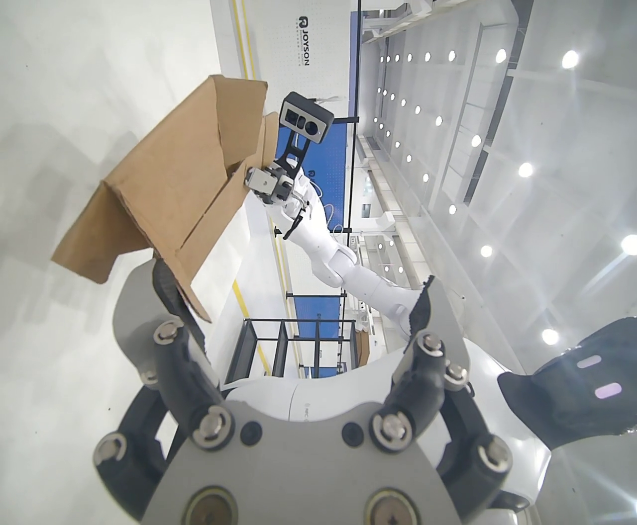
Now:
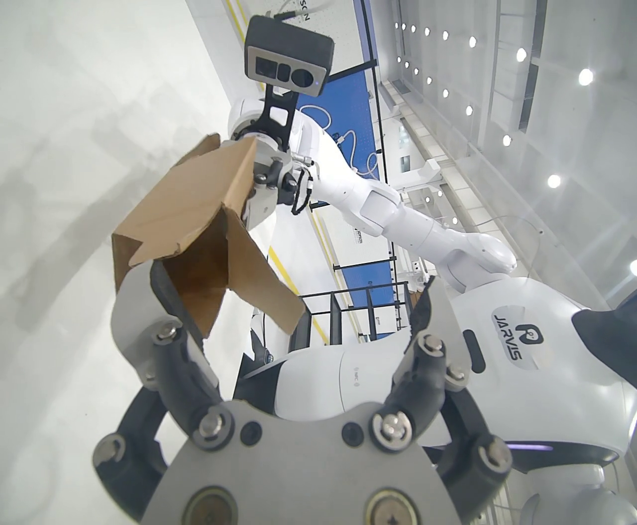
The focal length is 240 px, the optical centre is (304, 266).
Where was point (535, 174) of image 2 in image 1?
[471, 242]
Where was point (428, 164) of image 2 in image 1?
[385, 216]
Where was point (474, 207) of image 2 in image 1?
[418, 260]
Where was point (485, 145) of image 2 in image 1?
[434, 210]
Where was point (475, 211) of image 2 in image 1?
[418, 264]
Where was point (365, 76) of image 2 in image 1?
[346, 128]
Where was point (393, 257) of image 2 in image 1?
[344, 294]
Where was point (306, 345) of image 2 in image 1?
[246, 374]
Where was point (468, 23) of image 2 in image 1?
[438, 104]
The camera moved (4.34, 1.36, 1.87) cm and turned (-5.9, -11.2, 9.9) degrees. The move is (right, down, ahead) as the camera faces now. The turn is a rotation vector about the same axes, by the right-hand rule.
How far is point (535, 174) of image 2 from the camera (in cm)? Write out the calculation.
Same point in image 1: (471, 242)
Lens distortion: too large to triangulate
Depth ≈ 355.2 cm
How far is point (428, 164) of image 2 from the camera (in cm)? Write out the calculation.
Same point in image 1: (385, 216)
Lens distortion: small
Without the rotation = (385, 216) rotated by (5.9, 11.2, -9.9) degrees = (431, 164)
Shift in x = 431 − 428 = 3 px, too small to triangulate
Depth ≈ 533.0 cm
